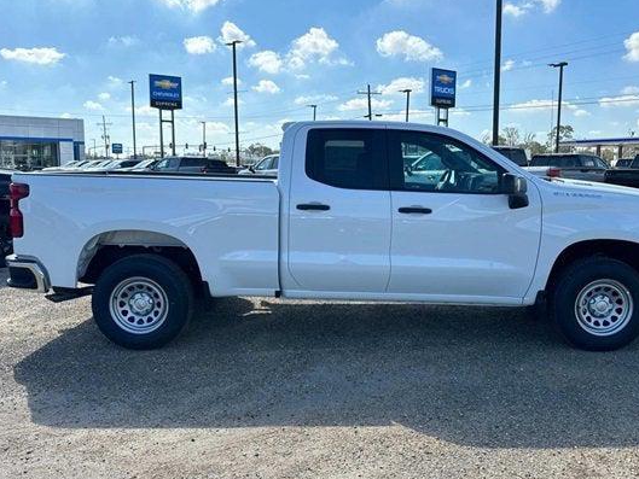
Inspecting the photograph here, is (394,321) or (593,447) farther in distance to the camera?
(394,321)

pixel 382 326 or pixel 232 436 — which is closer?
pixel 232 436

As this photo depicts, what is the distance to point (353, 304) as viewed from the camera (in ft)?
21.5

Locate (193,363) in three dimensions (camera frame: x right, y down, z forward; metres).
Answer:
(-1.03, 1.02, 4.83)

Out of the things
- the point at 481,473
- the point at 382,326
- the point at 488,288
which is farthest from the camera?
the point at 382,326

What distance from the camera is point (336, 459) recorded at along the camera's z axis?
3365 mm

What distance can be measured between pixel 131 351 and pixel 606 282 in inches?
162

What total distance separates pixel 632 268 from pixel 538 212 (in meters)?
0.98

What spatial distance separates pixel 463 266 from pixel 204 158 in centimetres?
2398

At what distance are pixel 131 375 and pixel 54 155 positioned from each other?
54.7 meters

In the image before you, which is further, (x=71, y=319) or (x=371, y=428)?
(x=71, y=319)

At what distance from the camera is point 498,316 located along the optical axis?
6014mm

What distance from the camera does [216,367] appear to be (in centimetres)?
475

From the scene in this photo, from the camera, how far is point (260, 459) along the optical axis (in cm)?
338

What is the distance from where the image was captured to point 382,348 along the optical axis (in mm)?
5109

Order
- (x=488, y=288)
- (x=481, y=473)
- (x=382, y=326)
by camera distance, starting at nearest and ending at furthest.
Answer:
(x=481, y=473)
(x=488, y=288)
(x=382, y=326)

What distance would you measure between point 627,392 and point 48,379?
4.34 meters

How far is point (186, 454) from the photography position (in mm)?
3452

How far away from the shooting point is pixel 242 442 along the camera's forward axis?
358cm

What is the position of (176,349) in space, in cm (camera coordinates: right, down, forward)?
(-124, 96, 516)

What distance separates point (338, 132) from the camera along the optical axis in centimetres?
495

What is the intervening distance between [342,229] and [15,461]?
2712 mm

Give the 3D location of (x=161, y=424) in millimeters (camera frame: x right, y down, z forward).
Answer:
(-1023, 1196, 3830)
